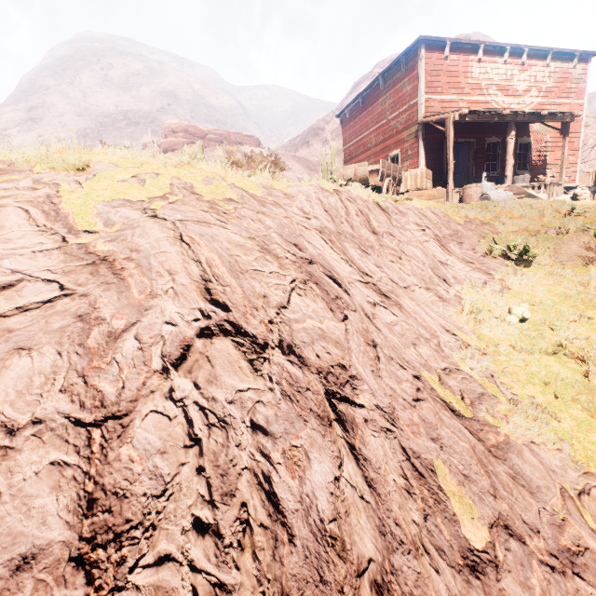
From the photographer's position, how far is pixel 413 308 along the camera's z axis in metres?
3.86

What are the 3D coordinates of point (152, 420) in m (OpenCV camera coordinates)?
(-0.60, 0.51, 1.23)

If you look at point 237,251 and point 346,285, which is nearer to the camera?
point 237,251

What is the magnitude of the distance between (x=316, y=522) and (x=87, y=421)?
99cm

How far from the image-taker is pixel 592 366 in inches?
121

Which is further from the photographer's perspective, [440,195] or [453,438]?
[440,195]

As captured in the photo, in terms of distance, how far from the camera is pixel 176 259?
194 cm

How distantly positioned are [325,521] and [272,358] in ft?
2.64

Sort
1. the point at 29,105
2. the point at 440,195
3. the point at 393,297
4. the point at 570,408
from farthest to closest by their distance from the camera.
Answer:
the point at 29,105
the point at 440,195
the point at 393,297
the point at 570,408

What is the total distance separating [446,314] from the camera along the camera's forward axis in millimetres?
4285

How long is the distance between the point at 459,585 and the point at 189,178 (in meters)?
4.44

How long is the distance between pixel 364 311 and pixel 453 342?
1410 millimetres

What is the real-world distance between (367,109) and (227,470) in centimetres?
1974

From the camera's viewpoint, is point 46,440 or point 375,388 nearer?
point 46,440

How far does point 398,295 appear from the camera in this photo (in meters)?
3.97

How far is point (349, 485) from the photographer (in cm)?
145

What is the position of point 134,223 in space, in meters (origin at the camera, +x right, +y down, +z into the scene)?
(-1.24, -0.57, 2.27)

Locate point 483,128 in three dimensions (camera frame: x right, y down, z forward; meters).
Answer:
(8.74, -7.95, 14.02)

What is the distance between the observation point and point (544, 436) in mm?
2398

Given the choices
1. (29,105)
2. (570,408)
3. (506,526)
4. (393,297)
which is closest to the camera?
(506,526)

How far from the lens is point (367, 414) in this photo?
187cm

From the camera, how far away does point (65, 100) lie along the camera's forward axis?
73.6 meters

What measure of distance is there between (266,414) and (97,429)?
694mm
